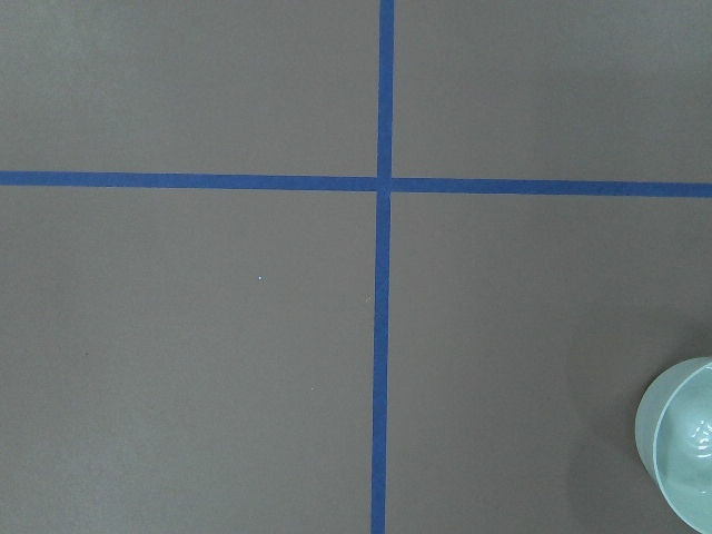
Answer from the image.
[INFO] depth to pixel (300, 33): 36.2 centimetres
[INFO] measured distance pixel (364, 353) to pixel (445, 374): 6.0 centimetres
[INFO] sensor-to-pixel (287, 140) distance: 36.4 centimetres
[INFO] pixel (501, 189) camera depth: 36.3 centimetres
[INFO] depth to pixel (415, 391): 36.7 centimetres
